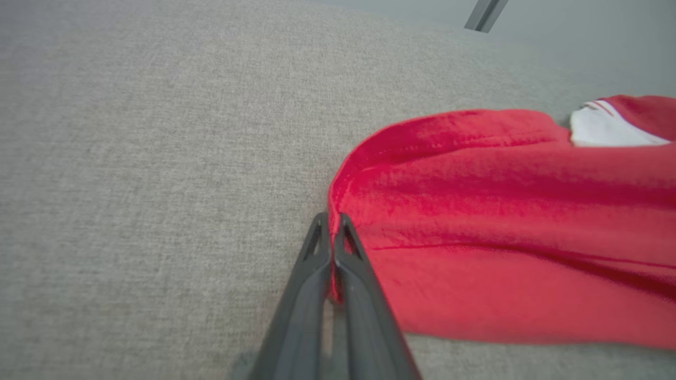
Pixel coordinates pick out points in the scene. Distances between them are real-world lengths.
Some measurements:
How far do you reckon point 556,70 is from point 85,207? ~36.8 cm.
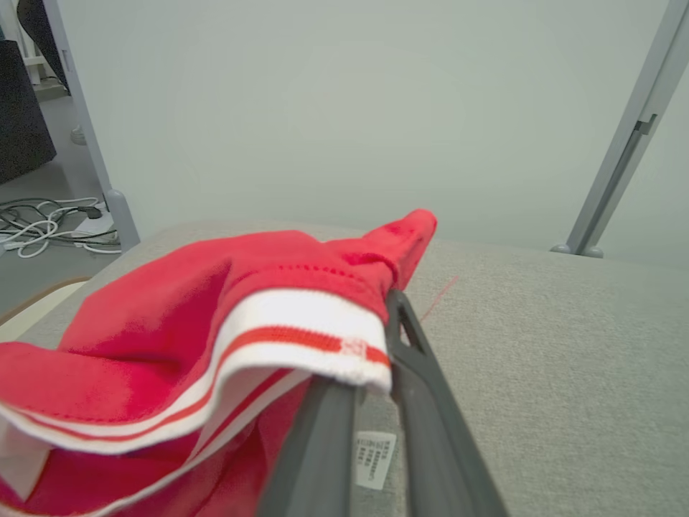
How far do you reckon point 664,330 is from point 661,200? ~48.4 cm.
